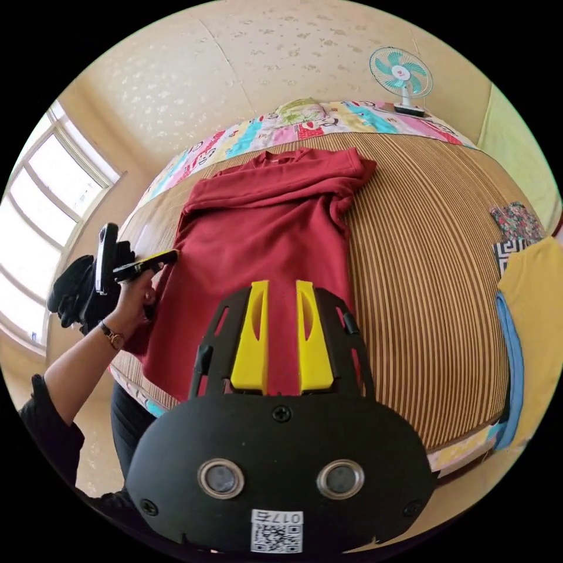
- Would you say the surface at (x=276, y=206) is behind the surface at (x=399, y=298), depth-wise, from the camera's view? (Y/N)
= Y
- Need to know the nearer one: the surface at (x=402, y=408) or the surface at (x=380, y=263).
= surface at (x=402, y=408)
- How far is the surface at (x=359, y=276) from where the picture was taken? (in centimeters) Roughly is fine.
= 26
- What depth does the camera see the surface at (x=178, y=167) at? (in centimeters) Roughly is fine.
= 93
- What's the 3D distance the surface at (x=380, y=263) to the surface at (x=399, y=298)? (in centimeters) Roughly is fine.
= 7
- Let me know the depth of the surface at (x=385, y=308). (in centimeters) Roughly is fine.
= 23
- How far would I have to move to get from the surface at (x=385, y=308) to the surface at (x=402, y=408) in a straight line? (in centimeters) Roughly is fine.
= 16
